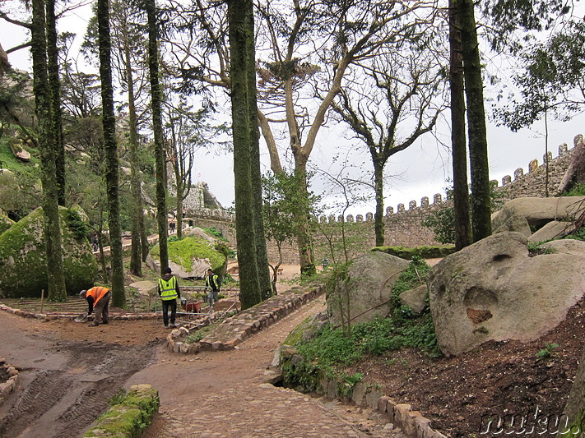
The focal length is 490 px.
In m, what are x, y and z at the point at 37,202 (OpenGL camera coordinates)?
(-13.04, 0.84, -25.25)

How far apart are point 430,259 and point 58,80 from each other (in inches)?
588

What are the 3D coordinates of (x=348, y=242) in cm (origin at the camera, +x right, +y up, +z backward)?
(86, -37, -754)

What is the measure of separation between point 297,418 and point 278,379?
209 centimetres

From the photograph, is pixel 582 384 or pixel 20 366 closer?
pixel 582 384

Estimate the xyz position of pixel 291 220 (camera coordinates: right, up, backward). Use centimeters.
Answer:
(-3, -6, -1649)

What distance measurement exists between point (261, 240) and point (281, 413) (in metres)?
8.64

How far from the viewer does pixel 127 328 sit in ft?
39.6

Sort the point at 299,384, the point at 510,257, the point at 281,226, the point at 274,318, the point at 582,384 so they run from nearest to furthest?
the point at 582,384, the point at 510,257, the point at 299,384, the point at 274,318, the point at 281,226

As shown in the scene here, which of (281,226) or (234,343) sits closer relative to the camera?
(234,343)

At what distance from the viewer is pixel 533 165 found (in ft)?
78.0

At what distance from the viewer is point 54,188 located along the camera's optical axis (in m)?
14.7

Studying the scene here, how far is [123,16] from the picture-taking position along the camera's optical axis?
21.8 m

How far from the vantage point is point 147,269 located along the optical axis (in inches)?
934

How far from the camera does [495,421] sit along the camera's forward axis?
3.93 metres

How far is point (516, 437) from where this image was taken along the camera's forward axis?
362cm

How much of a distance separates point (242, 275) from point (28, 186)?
44.4ft

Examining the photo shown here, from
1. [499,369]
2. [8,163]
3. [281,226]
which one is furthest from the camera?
[8,163]

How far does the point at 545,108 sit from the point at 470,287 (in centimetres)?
851

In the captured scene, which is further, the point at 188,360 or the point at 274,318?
the point at 274,318

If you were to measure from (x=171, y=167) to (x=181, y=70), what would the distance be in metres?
38.3

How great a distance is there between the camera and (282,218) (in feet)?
54.4

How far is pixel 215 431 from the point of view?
17.3ft
